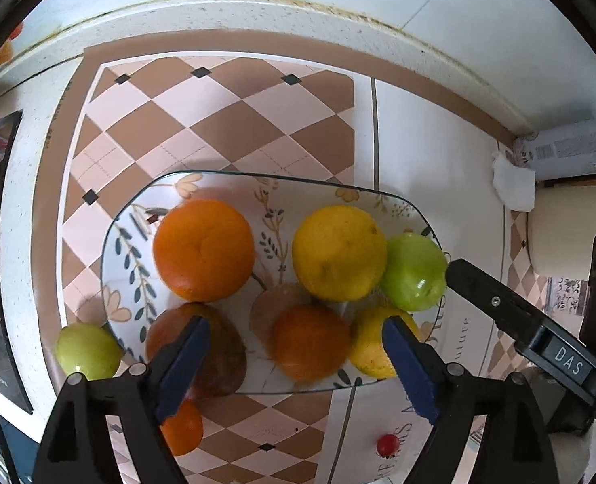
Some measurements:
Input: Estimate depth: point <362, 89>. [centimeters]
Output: 20.6 centimeters.
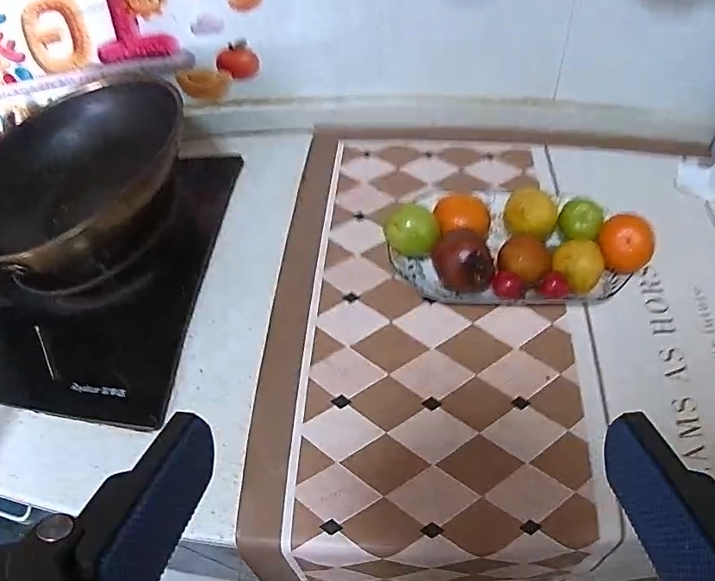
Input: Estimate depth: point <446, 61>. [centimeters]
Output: 65.5 centimeters.
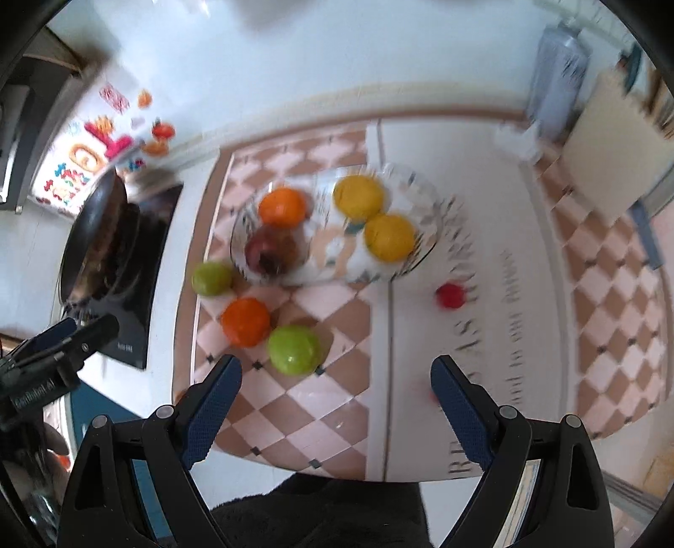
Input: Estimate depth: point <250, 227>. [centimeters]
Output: 36.3 centimeters.
